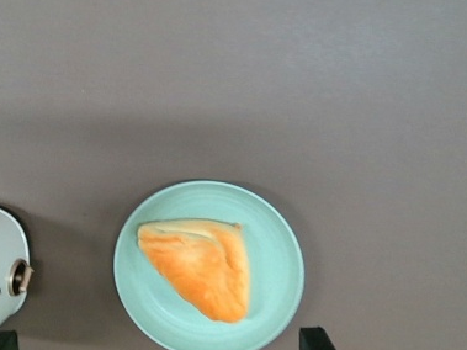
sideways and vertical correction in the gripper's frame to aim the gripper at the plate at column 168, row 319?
left by 1 inch, down by 7 inches
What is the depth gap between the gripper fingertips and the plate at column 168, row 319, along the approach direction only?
14 inches
